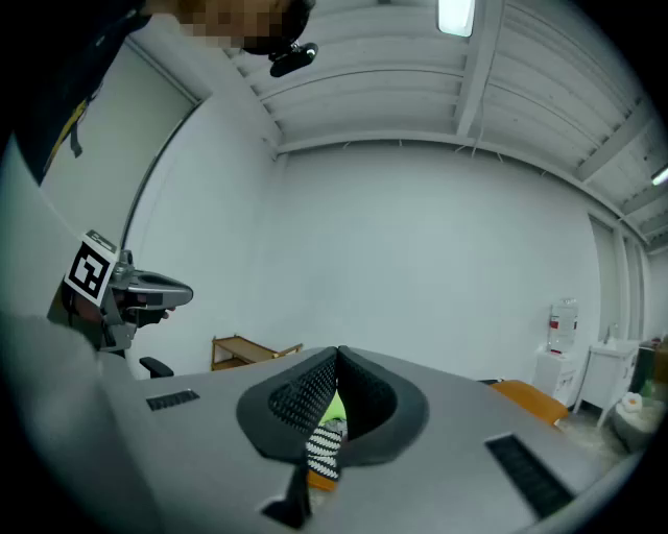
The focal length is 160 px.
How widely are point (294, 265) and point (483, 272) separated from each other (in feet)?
5.337

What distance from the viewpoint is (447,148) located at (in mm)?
1368

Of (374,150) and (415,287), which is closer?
(415,287)

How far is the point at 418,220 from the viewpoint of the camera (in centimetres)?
125.5

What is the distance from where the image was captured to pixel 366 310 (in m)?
1.175

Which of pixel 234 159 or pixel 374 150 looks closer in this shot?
pixel 234 159

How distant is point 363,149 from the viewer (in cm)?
163.0

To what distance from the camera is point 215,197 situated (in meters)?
1.135

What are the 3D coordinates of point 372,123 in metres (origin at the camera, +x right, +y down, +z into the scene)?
(0.409, -1.629, 1.424)

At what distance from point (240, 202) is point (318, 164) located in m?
1.019

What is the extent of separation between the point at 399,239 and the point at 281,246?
1.111 metres

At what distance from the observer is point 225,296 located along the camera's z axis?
4.218 ft

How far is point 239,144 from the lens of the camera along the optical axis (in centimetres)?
125.8

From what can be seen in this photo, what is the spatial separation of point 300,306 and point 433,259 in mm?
1170

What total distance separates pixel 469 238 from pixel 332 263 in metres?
1.199

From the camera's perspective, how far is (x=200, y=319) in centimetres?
103.2

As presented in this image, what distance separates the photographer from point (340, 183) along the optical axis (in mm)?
1562

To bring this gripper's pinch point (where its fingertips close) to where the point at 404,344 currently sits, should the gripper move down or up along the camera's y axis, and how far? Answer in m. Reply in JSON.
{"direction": "down", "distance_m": 0.524}

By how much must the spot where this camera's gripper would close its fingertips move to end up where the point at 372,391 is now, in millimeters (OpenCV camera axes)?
(25, 11, -40)

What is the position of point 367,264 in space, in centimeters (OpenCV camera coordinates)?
(25.7, -1.3, 126.7)

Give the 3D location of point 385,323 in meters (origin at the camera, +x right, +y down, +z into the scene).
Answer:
(0.368, 0.433, 1.113)

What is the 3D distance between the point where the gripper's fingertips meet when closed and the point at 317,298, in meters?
1.220

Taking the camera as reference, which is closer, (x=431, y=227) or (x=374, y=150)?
(x=431, y=227)

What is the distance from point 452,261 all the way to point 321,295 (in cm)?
109.9

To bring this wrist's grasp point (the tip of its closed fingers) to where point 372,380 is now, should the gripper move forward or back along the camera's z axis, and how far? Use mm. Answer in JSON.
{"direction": "back", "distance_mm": 39}
